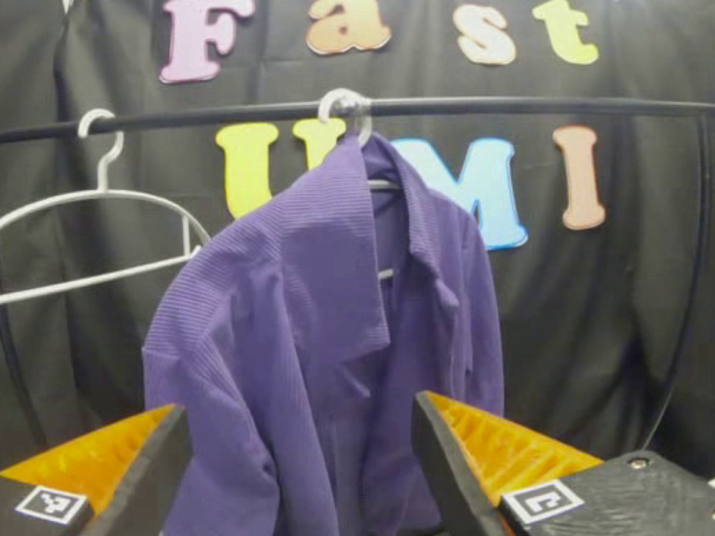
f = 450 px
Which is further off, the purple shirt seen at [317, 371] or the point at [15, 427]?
the point at [15, 427]
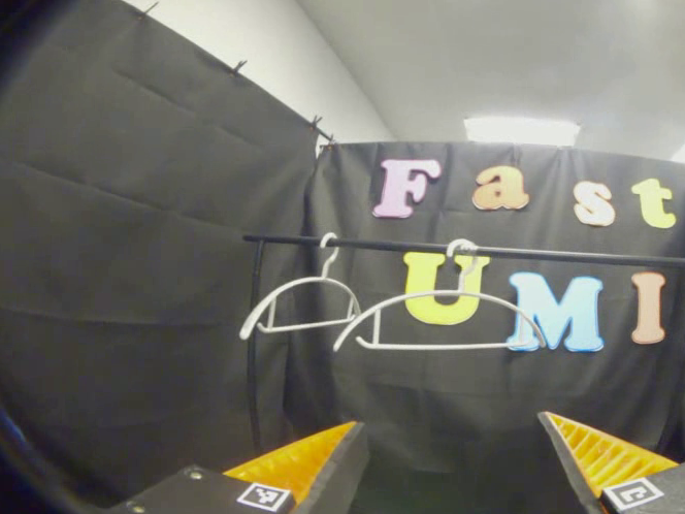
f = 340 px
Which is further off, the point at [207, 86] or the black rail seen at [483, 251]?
the point at [207, 86]
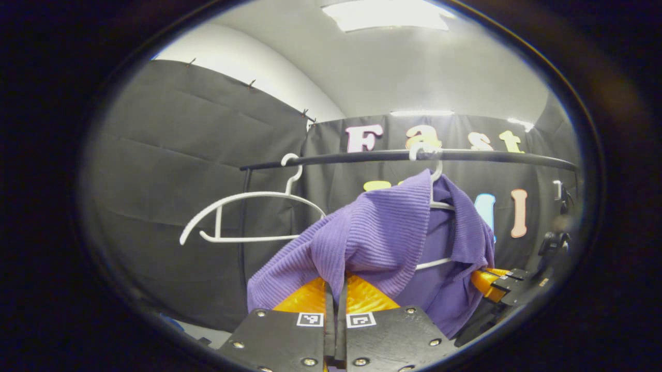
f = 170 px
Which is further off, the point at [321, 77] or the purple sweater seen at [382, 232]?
the point at [321, 77]
